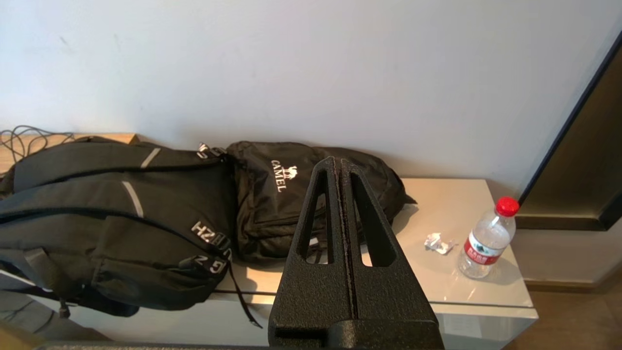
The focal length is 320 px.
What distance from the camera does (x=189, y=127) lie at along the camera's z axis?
0.80 metres

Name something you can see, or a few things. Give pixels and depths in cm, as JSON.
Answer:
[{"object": "low cabinet", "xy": [452, 218], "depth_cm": 74.2}]

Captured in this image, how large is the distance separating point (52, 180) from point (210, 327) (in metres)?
0.50

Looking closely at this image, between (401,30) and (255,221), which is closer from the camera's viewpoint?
(401,30)

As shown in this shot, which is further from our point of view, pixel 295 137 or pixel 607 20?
pixel 295 137

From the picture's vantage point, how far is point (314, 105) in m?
0.72

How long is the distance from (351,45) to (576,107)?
493 millimetres

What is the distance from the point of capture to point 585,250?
1019 mm

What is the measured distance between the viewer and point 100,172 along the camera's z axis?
0.59 metres

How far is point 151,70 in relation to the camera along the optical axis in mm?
688

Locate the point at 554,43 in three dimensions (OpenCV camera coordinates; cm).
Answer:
(44.4, -24.9, 57.1)

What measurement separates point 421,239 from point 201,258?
0.46 m

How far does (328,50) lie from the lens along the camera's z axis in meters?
0.62

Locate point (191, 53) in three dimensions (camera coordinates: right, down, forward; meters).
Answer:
(-0.247, -0.261, 0.652)

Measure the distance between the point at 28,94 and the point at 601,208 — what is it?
1563 millimetres

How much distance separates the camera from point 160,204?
0.56m

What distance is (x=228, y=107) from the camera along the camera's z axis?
74.2cm

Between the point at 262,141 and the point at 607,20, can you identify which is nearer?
the point at 607,20
